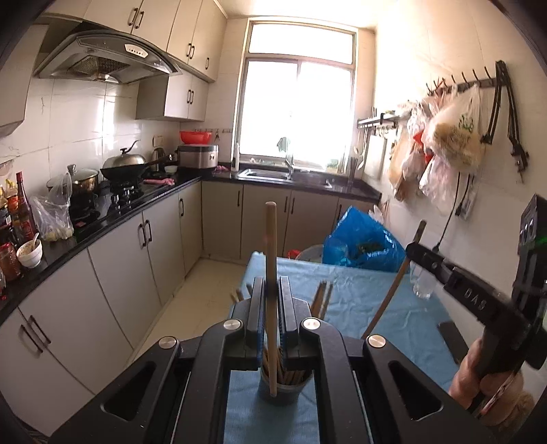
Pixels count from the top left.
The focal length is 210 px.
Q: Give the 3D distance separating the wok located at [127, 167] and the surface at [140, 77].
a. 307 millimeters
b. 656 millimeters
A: b. 656 millimeters
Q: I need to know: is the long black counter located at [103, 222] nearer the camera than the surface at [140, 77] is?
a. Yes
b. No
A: a. Yes
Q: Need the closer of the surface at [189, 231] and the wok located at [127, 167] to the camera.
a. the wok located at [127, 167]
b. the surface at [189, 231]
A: a. the wok located at [127, 167]
